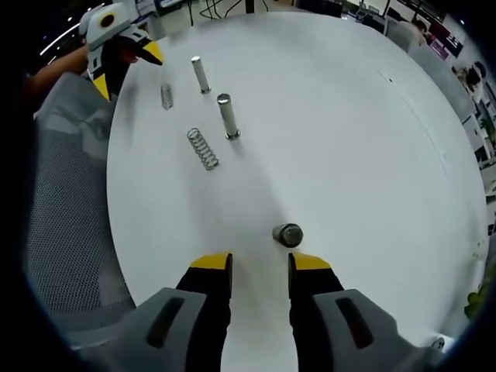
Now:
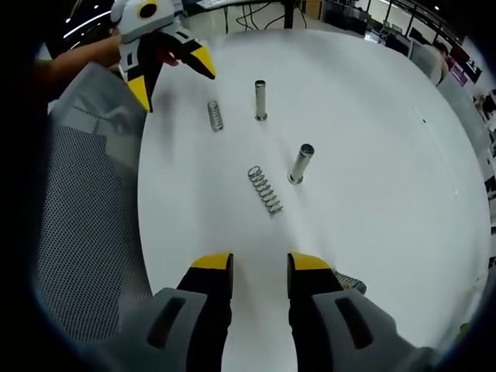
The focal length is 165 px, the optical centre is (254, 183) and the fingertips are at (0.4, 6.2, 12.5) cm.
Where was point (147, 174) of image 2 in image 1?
[116, 163]
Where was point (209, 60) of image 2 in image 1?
[158, 51]
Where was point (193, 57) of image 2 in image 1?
[145, 51]
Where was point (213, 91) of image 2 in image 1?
[170, 77]
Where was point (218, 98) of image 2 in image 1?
[172, 82]
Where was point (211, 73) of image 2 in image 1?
[159, 61]
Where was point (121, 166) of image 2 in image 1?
[96, 160]
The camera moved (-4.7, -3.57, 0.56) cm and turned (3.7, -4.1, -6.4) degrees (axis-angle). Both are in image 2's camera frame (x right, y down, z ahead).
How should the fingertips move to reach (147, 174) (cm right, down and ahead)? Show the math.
In image 1: (116, 163)
Lens distortion: too large to triangulate
Depth ≈ 18.8 cm
Right of the camera ≈ -14.4 cm
Down from the camera ≈ -1.2 cm
From the fingertips = (right, down, depth) - fingertips = (-14.4, -1.2, 18.8) - (0.4, 6.2, 12.5) = (-14.8, -7.4, 6.3) cm
Between the fingers? no
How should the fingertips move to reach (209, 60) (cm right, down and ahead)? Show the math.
In image 1: (158, 51)
Lens distortion: too large to triangulate
Depth ≈ 14.5 cm
Right of the camera ≈ -5.1 cm
Down from the camera ≈ -14.1 cm
From the fingertips = (right, down, depth) - fingertips = (-5.1, -14.1, 14.5) - (0.4, 6.2, 12.5) = (-5.5, -20.3, 2.0) cm
Between the fingers? no
